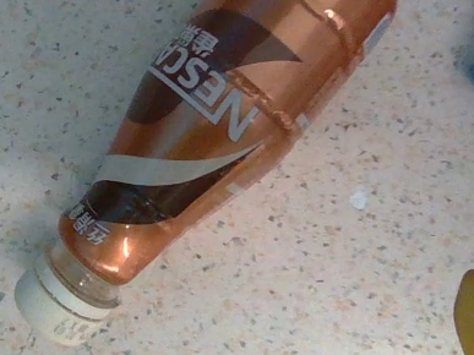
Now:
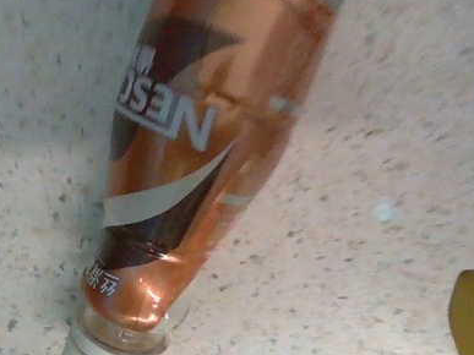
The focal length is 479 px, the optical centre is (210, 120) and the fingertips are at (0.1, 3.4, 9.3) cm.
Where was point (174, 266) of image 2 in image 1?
[161, 233]
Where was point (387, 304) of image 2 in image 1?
[361, 288]
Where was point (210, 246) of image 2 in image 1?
[196, 223]
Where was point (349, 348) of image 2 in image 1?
[325, 330]
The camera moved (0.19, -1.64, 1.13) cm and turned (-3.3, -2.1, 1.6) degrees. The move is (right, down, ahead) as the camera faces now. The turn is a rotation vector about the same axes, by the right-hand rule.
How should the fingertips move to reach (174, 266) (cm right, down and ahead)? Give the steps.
Match in image 1: (161, 233)
Lens distortion: small
Corrected for the turn = (161, 233) rotated by (3.3, 2.1, -1.6) degrees = (182, 205)
Parallax in y = 205 - 266 = -61 px
Pixels from centre = 205 - 120 = 85 px
Depth = (focal length × move down - pixels from centre × move ahead) / parallax = (479 × (-1.64) - 85 × 1.13) / (-61) = (-785.56 - 96.05) / (-61) = -881.61 / (-61) = 14.5 cm
Right of the camera = (x - centre x) × depth / focal length = (174 - 210) × 14.5 / 479 = -1.1 cm
Down from the camera = (y - centre y) × depth / focal length = (266 - 120) × 14.5 / 479 = 4.4 cm
From the fingertips = (right, down, depth) - fingertips = (-1.1, 4.4, 14.5) - (0.1, 3.4, 9.3) = (-1.2, 1.0, 5.2) cm
Between the fingers? no
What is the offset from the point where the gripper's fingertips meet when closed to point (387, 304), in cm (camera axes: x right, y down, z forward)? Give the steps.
Match in image 1: (361, 288)
Lens distortion: small
Corrected for the turn = (361, 288) rotated by (3.3, 2.1, -1.6) degrees = (382, 255)
Parallax in y = 255 - 304 = -49 px
Pixels from centre = 255 - 120 = 135 px
Depth = (focal length × move down - pixels from centre × move ahead) / parallax = (479 × (-1.64) - 135 × 1.13) / (-49) = (-785.56 - 152.55) / (-49) = -938.11 / (-49) = 19.1 cm
Right of the camera = (x - centre x) × depth / focal length = (387 - 210) × 19.1 / 479 = 7.1 cm
Down from the camera = (y - centre y) × depth / focal length = (304 - 120) × 19.1 / 479 = 7.3 cm
From the fingertips = (right, down, depth) - fingertips = (7.1, 7.3, 19.1) - (0.1, 3.4, 9.3) = (7.0, 3.9, 9.8) cm
Between the fingers? no
